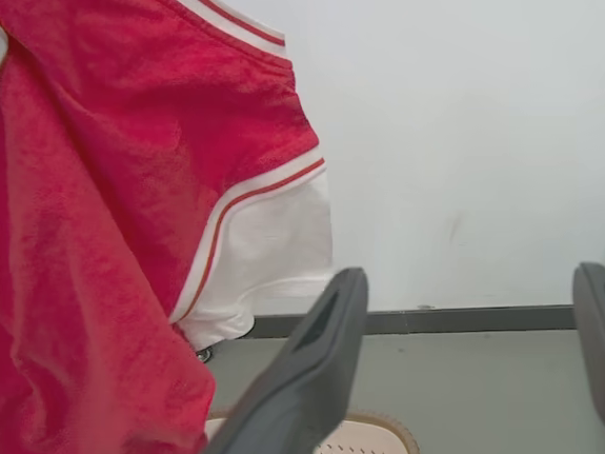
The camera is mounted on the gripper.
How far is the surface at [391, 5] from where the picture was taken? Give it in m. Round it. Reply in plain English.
The z-distance from the camera to the surface at [391, 5] is 0.54 metres.
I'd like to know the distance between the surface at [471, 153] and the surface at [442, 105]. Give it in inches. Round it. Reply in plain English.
The real-world distance between the surface at [471, 153] and the surface at [442, 105] is approximately 3 inches.
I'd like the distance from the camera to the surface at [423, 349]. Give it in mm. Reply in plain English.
The z-distance from the camera to the surface at [423, 349] is 767 millimetres.
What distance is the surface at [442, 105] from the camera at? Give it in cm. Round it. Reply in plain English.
The estimated depth of the surface at [442, 105] from the camera is 58 centimetres.
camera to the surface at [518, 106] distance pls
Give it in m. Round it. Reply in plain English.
Seen from the camera, the surface at [518, 106] lies at a depth of 0.54 metres.
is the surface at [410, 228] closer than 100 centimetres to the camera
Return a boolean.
true
